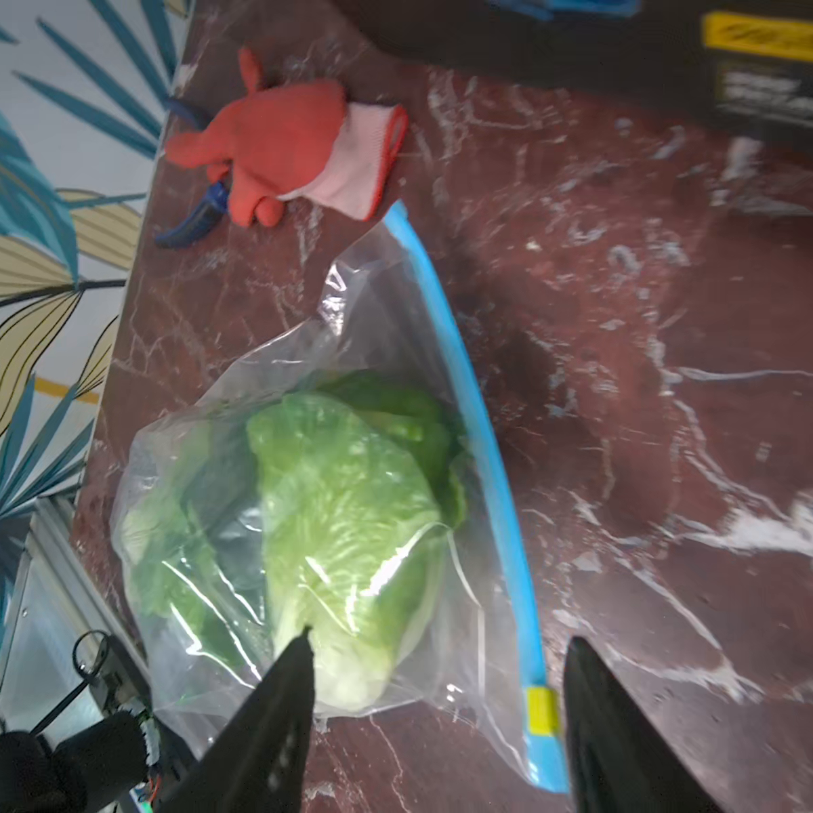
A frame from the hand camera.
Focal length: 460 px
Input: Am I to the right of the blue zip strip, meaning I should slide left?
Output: no
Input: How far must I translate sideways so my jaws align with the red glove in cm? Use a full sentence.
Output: With respect to the gripper tips, the lateral displacement of the red glove is 8 centimetres to the left.
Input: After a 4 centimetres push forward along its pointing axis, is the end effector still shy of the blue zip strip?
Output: no
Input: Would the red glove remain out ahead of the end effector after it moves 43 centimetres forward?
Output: no
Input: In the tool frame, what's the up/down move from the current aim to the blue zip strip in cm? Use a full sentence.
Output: For the arm to point straight at the blue zip strip, its up/down shift in the gripper's own frame is 10 centimetres down.
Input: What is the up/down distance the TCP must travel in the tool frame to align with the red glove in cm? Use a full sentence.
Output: From the hand camera's perspective, the red glove is offset from the gripper centerline by 9 centimetres up.
